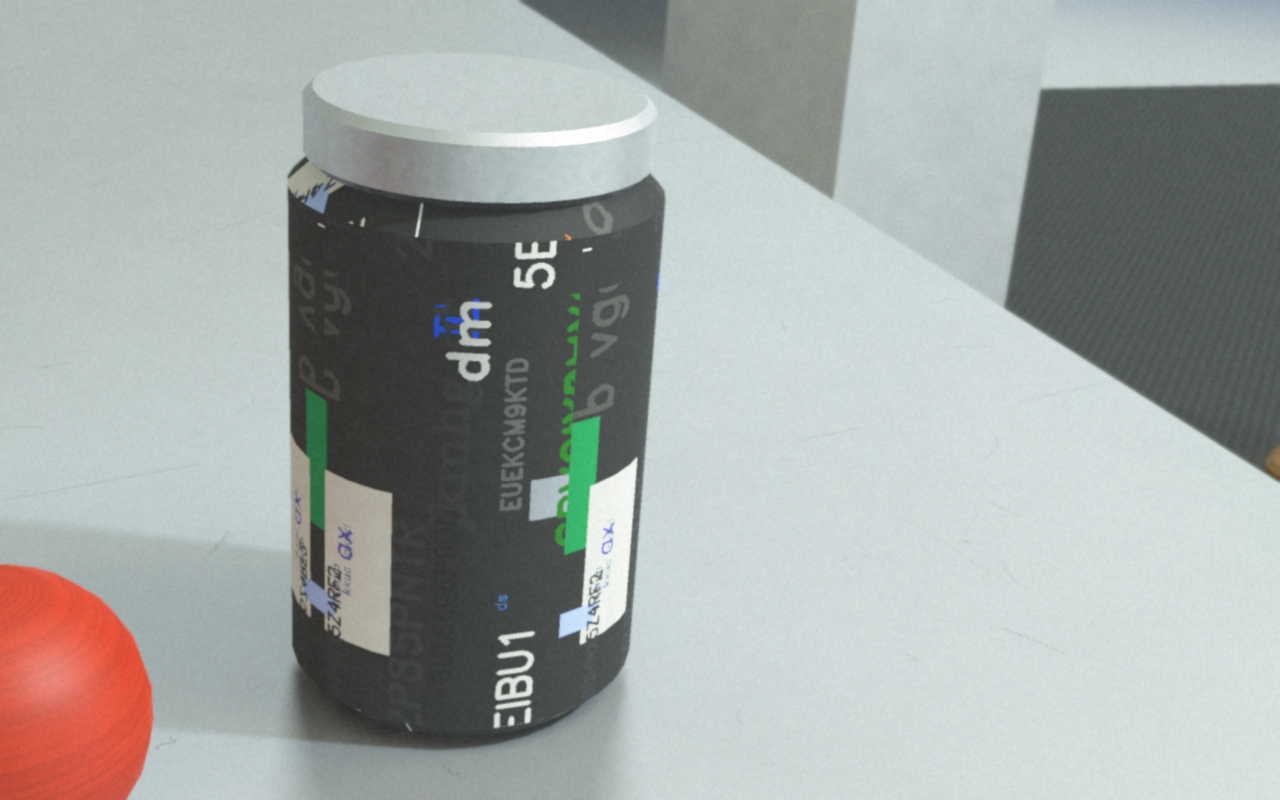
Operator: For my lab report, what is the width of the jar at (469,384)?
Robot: Approx. 0.08 metres.
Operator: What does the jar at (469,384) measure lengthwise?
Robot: Approx. 0.15 metres.
